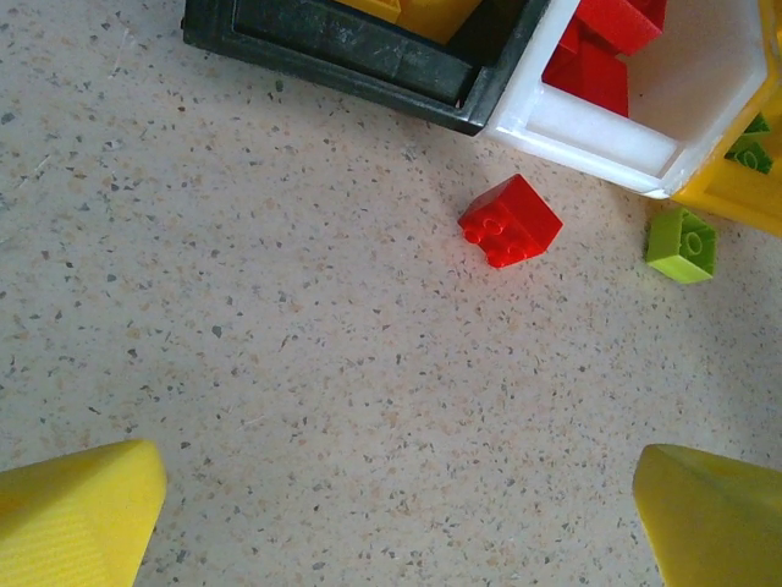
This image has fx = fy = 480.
Input: Tell me the distance from the viewpoint to the red lego at [508, 220]. Answer in a sentence.
Output: In this image, the depth of the red lego at [508, 220] is roughly 20.1cm.
Input: Relative to my gripper, is the red lego at [508, 220] on the left or the right? Answer in a sentence.
Output: The side of the gripper that the red lego at [508, 220] is on is the right.
Input: How far above or below the gripper's pointing line is the red lego at [508, 220] in the wrist camera image? Answer in a sentence.
Output: Looking through the wrist camera, the vertical separation between the gripper's forward line and the red lego at [508, 220] is 0.9cm up.
